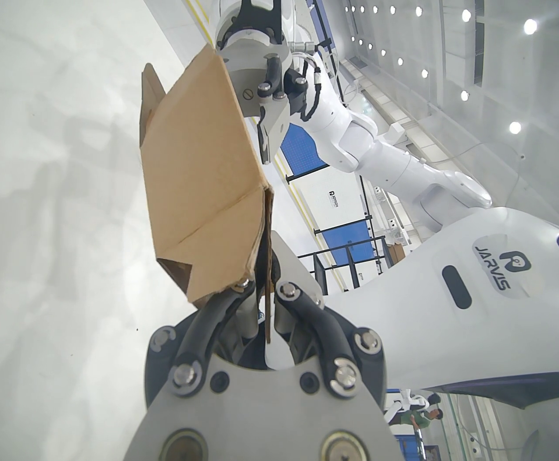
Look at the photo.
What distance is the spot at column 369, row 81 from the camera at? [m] The spot at column 369, row 81 sits about 5.542 m away.
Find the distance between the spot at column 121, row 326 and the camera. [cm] Roughly 22.9 cm from the viewpoint.
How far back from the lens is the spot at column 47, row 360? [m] About 0.156 m.
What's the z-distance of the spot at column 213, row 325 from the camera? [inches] The depth is 2.8 in.
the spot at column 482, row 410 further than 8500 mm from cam nope
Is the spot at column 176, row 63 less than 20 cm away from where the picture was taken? nope
